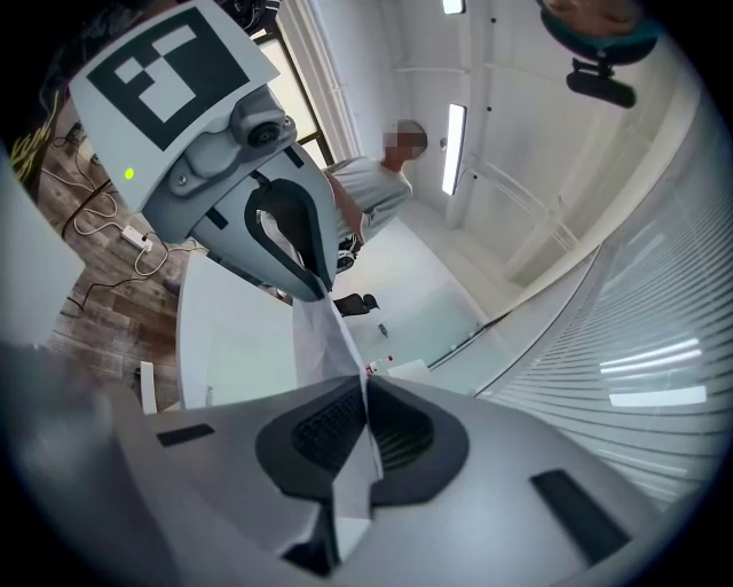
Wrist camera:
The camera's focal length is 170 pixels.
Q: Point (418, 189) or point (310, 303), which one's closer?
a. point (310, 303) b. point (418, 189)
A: a. point (310, 303)
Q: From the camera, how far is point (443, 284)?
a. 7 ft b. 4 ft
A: a. 7 ft
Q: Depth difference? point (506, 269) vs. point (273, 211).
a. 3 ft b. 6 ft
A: b. 6 ft
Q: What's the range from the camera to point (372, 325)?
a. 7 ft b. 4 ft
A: a. 7 ft
